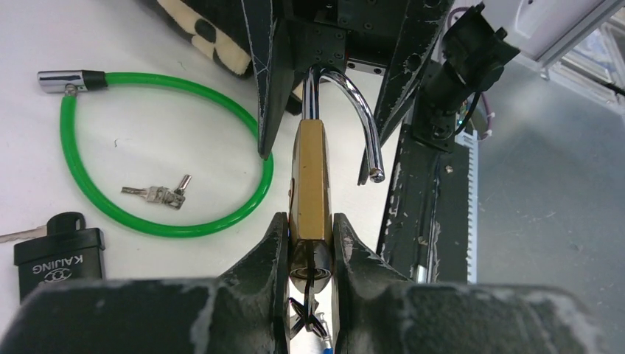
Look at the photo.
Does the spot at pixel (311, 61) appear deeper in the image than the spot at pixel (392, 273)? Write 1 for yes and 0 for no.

1

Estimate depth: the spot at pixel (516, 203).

47.3 centimeters

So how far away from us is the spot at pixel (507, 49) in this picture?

38.9 centimeters

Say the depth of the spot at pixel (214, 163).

35.5 centimeters

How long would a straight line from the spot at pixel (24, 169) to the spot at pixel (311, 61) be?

28.5 centimeters

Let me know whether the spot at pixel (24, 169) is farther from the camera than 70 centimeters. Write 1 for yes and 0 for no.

0

